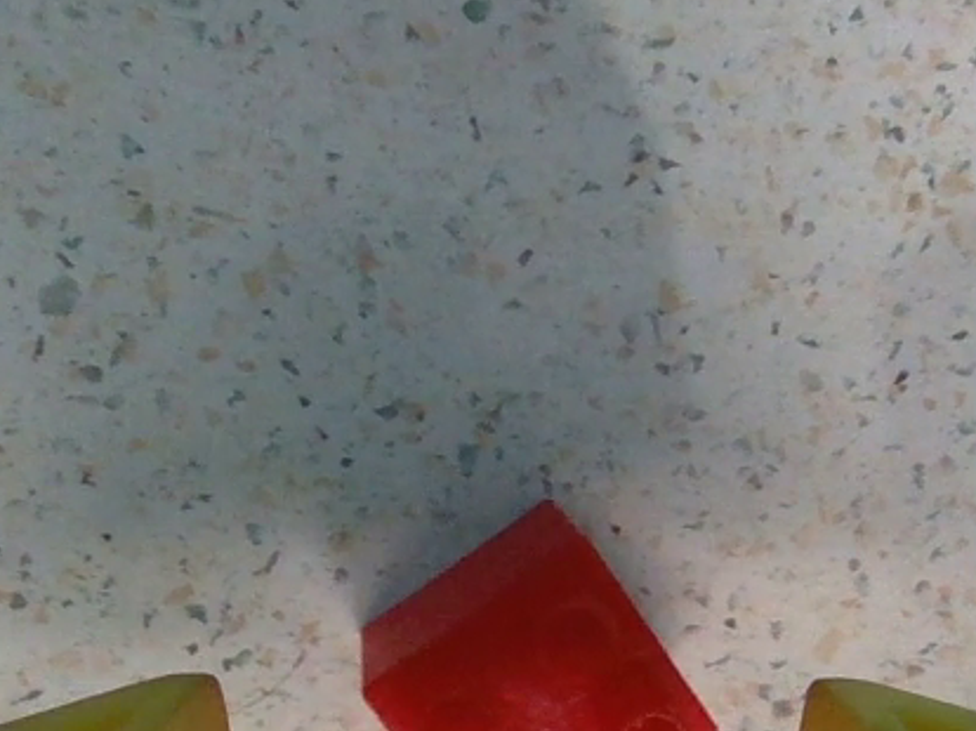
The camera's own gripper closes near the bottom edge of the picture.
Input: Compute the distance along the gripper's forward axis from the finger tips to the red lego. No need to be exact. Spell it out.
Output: One centimetre.
